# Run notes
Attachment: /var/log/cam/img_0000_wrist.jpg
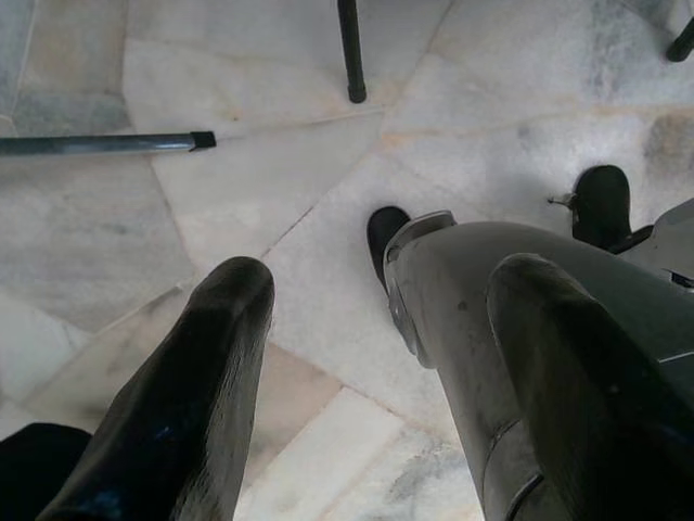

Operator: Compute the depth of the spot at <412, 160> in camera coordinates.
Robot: 0.58 m
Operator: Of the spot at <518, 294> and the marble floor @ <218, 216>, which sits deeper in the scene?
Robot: The marble floor @ <218, 216>
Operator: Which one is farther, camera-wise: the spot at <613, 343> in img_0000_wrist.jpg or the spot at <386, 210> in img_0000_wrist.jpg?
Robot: The spot at <386, 210> in img_0000_wrist.jpg
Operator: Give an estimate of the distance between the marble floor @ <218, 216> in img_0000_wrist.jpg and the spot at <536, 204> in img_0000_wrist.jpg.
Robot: 0.43 m
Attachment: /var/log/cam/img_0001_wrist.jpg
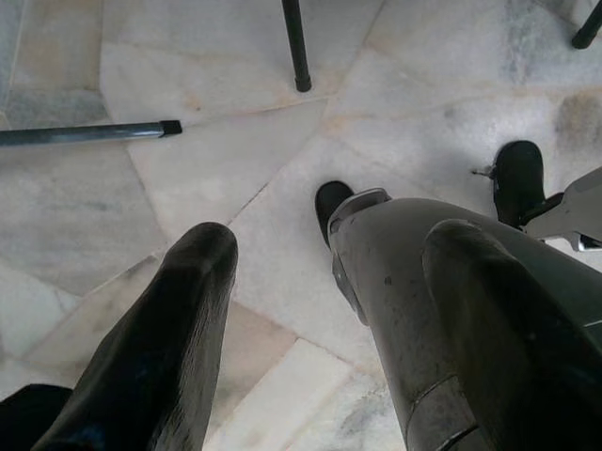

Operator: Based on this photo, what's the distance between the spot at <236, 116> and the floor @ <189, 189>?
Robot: 0.14 m
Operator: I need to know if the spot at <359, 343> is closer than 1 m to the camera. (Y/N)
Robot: Y
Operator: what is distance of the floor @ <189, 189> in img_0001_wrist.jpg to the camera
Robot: 0.59 m
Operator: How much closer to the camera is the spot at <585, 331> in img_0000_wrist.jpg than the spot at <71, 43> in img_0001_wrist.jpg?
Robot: 0.49 m
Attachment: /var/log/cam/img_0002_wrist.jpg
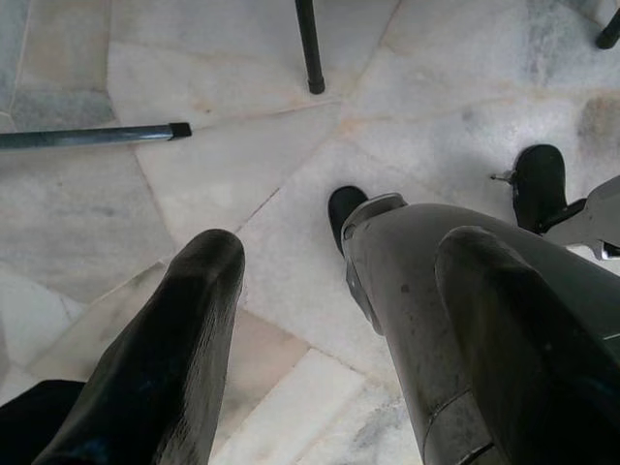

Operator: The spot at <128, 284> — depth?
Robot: 0.62 m
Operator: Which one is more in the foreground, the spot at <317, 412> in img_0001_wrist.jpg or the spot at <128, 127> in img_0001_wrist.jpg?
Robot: The spot at <128, 127> in img_0001_wrist.jpg
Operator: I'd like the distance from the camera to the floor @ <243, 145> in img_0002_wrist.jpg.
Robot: 0.58 m
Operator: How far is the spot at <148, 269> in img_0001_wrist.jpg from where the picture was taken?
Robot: 0.61 m
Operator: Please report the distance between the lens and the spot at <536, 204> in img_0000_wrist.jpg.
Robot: 0.58 m
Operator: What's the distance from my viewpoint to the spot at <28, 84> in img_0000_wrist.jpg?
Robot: 0.56 m
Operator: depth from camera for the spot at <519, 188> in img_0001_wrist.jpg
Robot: 0.54 m
